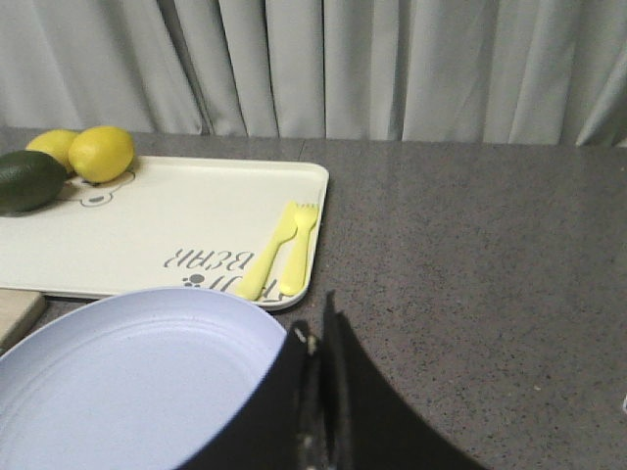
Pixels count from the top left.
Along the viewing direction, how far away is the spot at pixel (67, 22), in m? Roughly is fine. about 0.67 meters
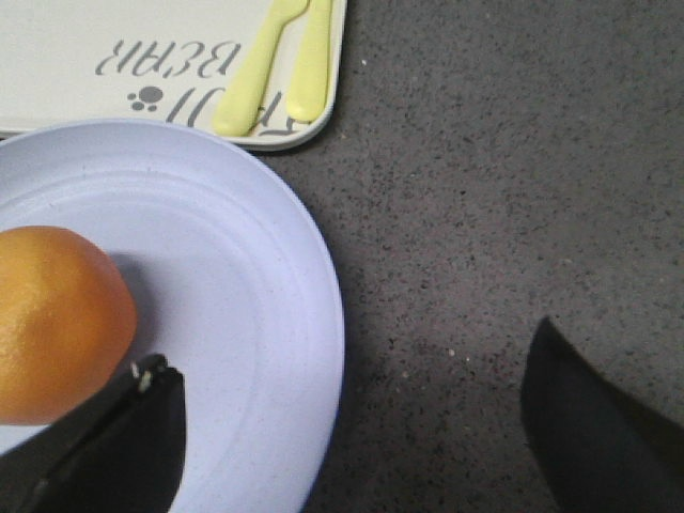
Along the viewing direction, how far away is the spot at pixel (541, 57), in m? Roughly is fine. about 0.30 meters
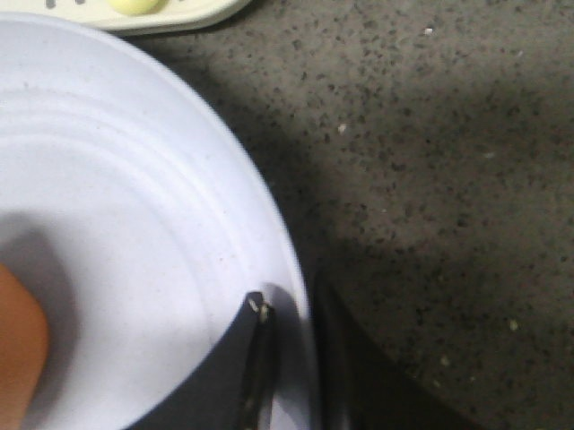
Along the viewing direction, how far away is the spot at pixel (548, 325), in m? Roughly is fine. about 0.13 meters
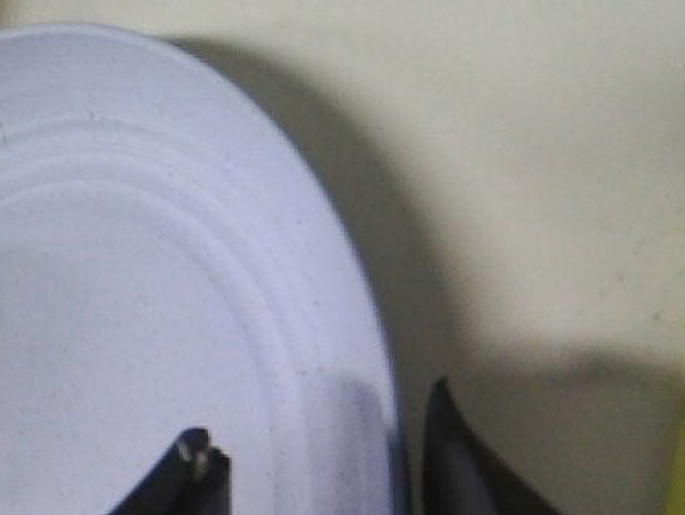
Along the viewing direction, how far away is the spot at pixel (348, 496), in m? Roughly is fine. about 0.14 meters
